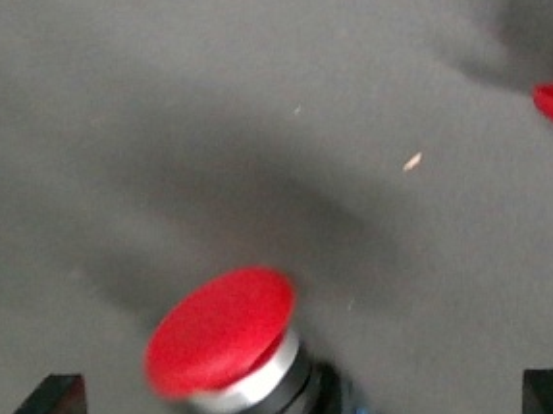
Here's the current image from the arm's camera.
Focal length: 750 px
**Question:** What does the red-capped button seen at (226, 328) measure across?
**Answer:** 36 mm.

